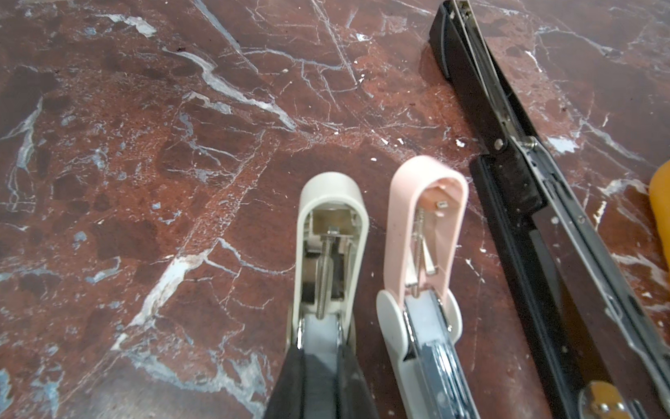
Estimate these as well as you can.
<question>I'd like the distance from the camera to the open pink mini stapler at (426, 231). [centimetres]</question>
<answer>The open pink mini stapler at (426, 231) sits about 11.4 centimetres away.</answer>
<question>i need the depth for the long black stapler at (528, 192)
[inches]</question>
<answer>5.9 inches or so.</answer>
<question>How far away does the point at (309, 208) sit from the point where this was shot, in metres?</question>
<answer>0.082 metres or so.</answer>
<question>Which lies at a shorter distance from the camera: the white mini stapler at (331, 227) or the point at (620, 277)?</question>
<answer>Going with the white mini stapler at (331, 227).</answer>
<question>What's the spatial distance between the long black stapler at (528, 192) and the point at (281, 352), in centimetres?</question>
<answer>14.5 centimetres</answer>
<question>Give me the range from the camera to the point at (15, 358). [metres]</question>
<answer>About 0.109 metres.</answer>
